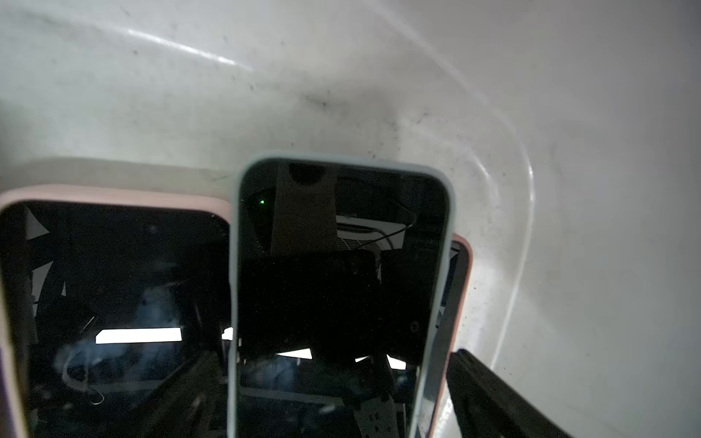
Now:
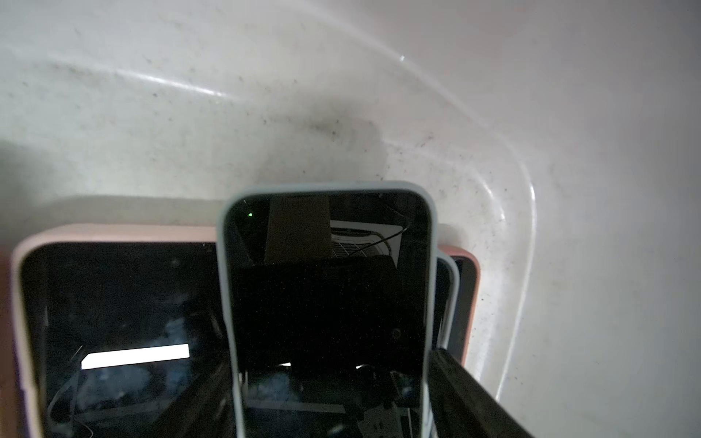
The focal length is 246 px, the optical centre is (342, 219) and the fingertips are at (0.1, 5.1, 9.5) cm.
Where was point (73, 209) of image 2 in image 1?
[51, 170]
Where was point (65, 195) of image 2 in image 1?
[42, 154]
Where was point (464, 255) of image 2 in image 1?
[460, 241]
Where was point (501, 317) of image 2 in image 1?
[493, 307]
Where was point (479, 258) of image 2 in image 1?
[473, 245]
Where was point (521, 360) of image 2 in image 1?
[511, 351]
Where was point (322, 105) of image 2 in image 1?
[314, 73]
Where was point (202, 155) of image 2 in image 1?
[185, 119]
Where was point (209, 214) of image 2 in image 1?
[193, 182]
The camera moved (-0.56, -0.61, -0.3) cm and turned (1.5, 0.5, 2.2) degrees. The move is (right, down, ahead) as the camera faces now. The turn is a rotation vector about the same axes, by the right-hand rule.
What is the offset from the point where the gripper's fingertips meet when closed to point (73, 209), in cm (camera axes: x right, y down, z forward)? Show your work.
Match in image 1: (51, 170)
Lens distortion: small
With the camera's turn undone = (51, 170) rotated by (-1.5, -0.5, -2.2) degrees = (46, 187)
Parallax in x = 46 − 73 = -27 px
Pixels from centre = 46 − 342 = -296 px
Depth = (focal length × move right − pixels from centre × move ahead) ÷ parallax = (246 × (-0.56) − (-296) × (-0.3)) ÷ (-27) = (-137.76 − 88.8) ÷ (-27) = -226.56 ÷ (-27) = 8.4 cm
Right of the camera = (x − centre x) × depth ÷ focal length = (73 − 342) × 8.4 ÷ 246 = -9.2 cm
Down from the camera = (y − centre y) × depth ÷ focal length = (209 − 219) × 8.4 ÷ 246 = -0.3 cm
From the fingertips = (right, down, depth) − fingertips = (-9.2, -0.3, 8.4) − (0.1, 5.1, 9.5) = (-9.3, -5.4, -1.1) cm
If I closed now, would that point be between the fingertips? no
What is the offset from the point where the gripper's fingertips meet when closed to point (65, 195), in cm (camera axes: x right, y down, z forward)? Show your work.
Match in image 1: (42, 154)
Lens distortion: small
With the camera's turn undone = (42, 154) rotated by (-1.5, -0.5, -2.2) degrees = (36, 172)
Parallax in x = 36 − 65 = -29 px
Pixels from centre = 36 − 342 = -306 px
Depth = (focal length × move right − pixels from centre × move ahead) ÷ parallax = (246 × (-0.56) − (-306) × (-0.3)) ÷ (-29) = (-137.76 − 91.8) ÷ (-29) = -229.56 ÷ (-29) = 7.9 cm
Right of the camera = (x − centre x) × depth ÷ focal length = (65 − 342) × 7.9 ÷ 246 = -8.9 cm
Down from the camera = (y − centre y) × depth ÷ focal length = (195 − 219) × 7.9 ÷ 246 = -0.8 cm
From the fingertips = (right, down, depth) − fingertips = (-8.9, -0.8, 7.9) − (0.1, 5.1, 9.5) = (-9.0, -5.9, -1.6) cm
If I closed now, would that point be between the fingertips? no
